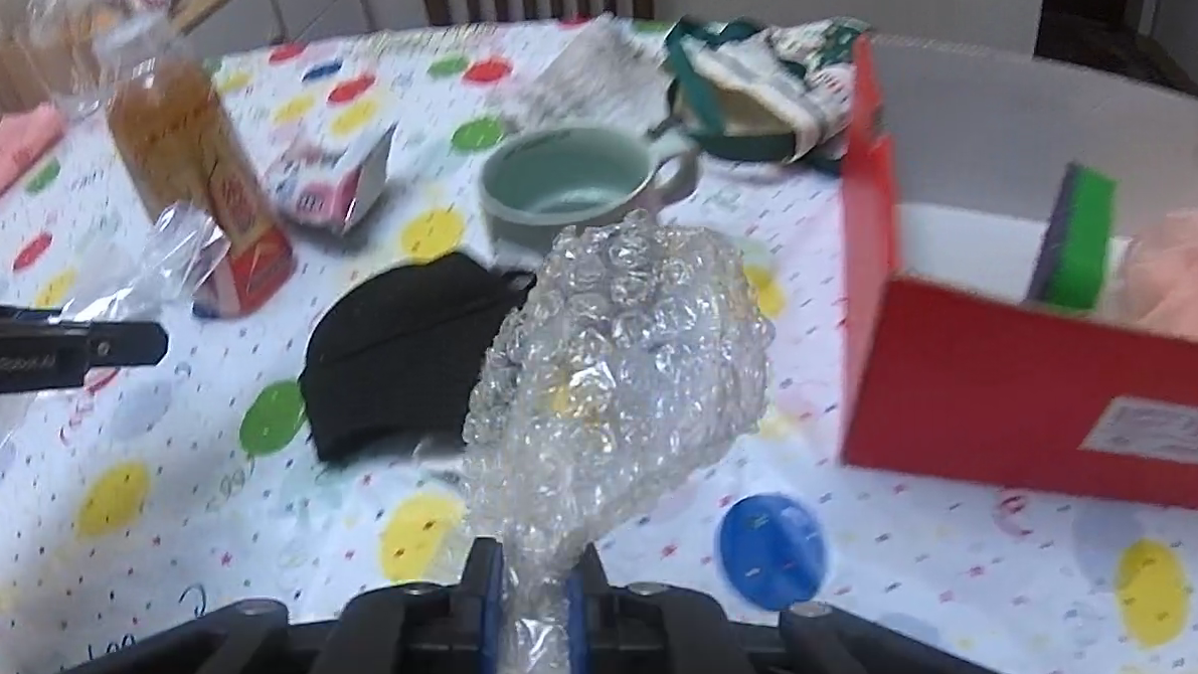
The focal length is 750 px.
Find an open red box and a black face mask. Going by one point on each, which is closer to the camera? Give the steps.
Open red box: pixel (1084, 378), depth ~ 21.3 cm
Black face mask: pixel (400, 358), depth ~ 33.6 cm
Comparison: 21.3 < 33.6
Closer: open red box
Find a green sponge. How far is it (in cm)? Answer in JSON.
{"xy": [1079, 237], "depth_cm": 27.3}
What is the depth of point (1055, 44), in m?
2.015
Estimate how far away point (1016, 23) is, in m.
1.045
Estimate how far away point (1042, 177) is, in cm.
35.9
